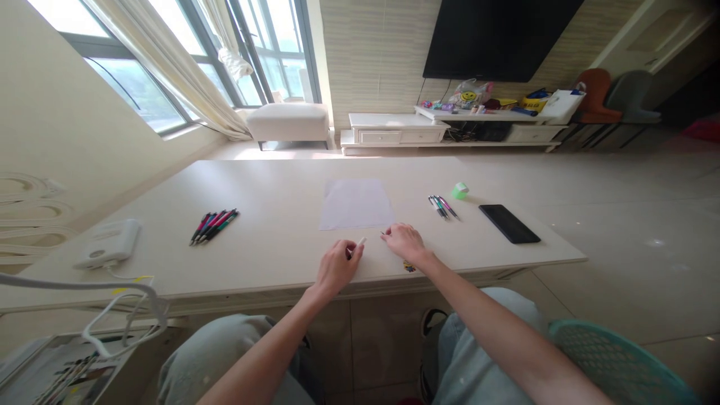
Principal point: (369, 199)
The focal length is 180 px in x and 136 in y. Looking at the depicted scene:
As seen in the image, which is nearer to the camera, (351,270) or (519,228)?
(351,270)

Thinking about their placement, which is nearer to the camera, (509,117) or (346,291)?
(346,291)

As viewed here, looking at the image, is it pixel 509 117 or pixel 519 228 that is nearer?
pixel 519 228

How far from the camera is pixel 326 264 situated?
33.5cm

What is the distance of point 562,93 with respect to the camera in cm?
156.9

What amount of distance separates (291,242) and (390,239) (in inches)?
62.88

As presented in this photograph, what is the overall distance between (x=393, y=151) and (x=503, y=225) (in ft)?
5.162

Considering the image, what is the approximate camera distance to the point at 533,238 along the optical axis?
45.3cm

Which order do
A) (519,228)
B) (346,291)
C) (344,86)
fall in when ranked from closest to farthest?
1. (519,228)
2. (346,291)
3. (344,86)

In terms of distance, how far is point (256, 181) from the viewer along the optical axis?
162.1cm

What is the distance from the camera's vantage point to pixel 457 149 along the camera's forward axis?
2007mm

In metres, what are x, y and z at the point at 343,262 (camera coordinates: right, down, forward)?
(-0.049, 0.159, 0.340)

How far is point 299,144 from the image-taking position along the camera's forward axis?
184.0cm

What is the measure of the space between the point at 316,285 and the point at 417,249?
201 mm

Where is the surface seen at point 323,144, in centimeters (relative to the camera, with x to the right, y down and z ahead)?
(-46.7, -75.6, 183.9)

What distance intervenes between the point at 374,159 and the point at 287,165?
2.708 ft

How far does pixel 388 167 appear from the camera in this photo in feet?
6.190

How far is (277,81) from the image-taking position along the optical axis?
333.0 cm

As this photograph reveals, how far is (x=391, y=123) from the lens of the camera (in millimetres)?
1635

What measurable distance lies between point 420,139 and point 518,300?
5.563 feet

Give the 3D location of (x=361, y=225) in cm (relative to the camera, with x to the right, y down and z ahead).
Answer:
(-2.2, 9.6, 48.8)

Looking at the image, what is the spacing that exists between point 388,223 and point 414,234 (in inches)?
4.97

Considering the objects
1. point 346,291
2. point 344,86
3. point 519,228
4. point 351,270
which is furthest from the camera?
point 344,86
